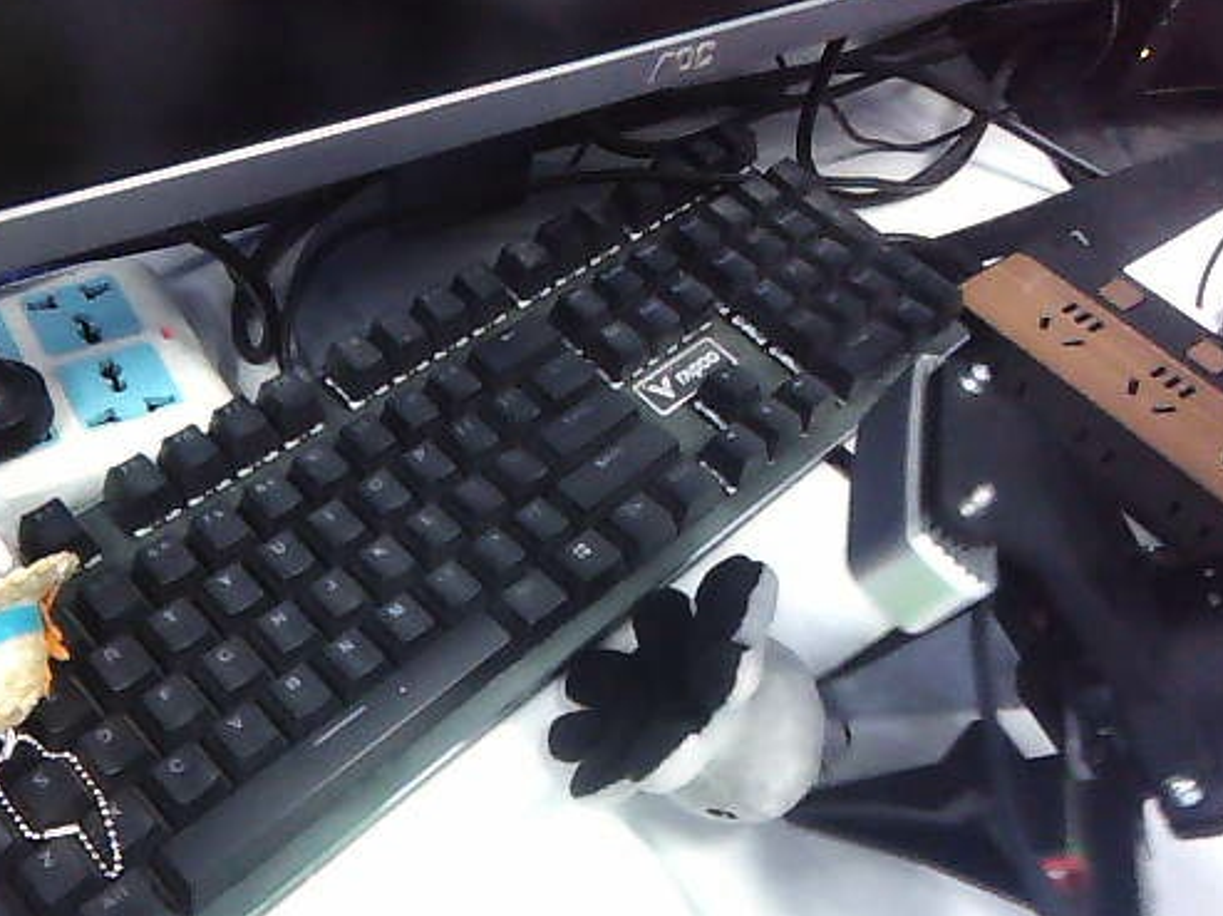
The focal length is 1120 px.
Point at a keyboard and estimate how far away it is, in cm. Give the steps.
Pixel: (338, 577)
Endpoints: (250, 401), (449, 754)
Size in the image = sqrt((449 - 250)^2 + (754 - 401)^2) = 405 px
Real size ≈ 12.9 cm
Depth = focal length * real size / size in the image = 1120 * 12.9 / 405 = 35.7 cm
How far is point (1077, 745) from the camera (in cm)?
27.2
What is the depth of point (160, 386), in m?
0.388
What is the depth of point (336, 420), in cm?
36.9
